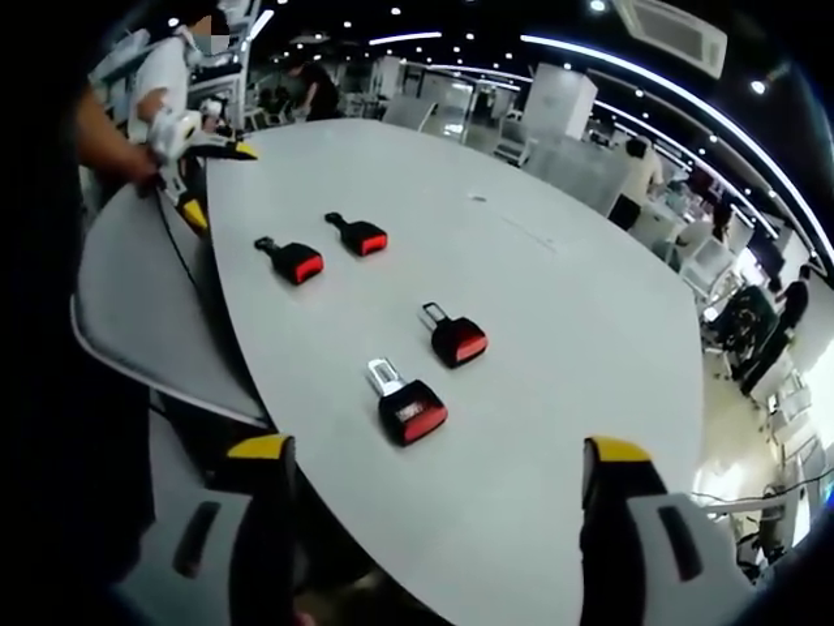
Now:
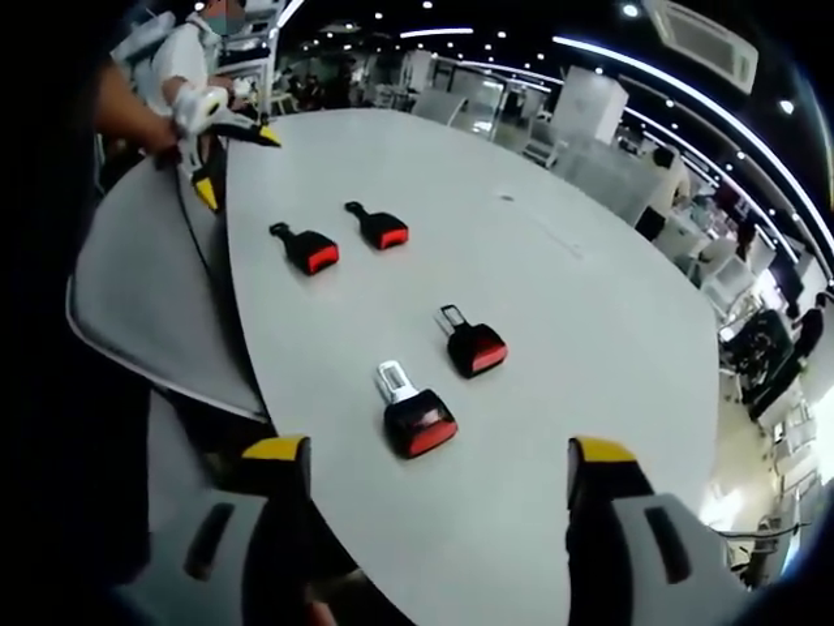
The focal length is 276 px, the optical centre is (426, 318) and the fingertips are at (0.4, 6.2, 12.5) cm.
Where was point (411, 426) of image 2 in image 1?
[404, 415]
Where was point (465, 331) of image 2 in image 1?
[447, 326]
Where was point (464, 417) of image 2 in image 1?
[453, 404]
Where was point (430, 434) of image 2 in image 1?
[423, 421]
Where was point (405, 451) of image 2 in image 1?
[401, 439]
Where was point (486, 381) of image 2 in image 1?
[471, 369]
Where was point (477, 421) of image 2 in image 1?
[466, 407]
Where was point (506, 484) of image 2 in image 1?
[499, 465]
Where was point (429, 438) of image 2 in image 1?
[422, 425]
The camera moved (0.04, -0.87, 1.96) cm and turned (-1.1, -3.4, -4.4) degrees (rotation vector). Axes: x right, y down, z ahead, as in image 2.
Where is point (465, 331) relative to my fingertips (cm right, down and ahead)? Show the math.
In image 1: (447, 326)
Lens distortion: small
Without the rotation = (447, 326) rotated by (1.1, 3.4, 4.4) degrees = (463, 323)
Parallax in y = 323 - 331 = -8 px, too small to triangulate
Depth ≈ 27.6 cm
Right of the camera = (x - centre x) × depth / focal length = (465 - 426) × 27.6 / 276 = 3.9 cm
Down from the camera = (y - centre y) × depth / focal length = (331 - 318) × 27.6 / 276 = 1.3 cm
From the fingertips = (right, down, depth) - fingertips = (3.9, 1.3, 27.6) - (0.4, 6.2, 12.5) = (3.5, -4.9, 15.1) cm
Between the fingers? no
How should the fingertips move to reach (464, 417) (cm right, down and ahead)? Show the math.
In image 1: (453, 404)
Lens distortion: too large to triangulate
Depth ≈ 23.9 cm
Right of the camera ≈ 3.4 cm
Down from the camera ≈ 9.1 cm
From the fingertips = (right, down, depth) - fingertips = (3.4, 9.1, 23.9) - (0.4, 6.2, 12.5) = (3.0, 2.9, 11.4) cm
Between the fingers? no
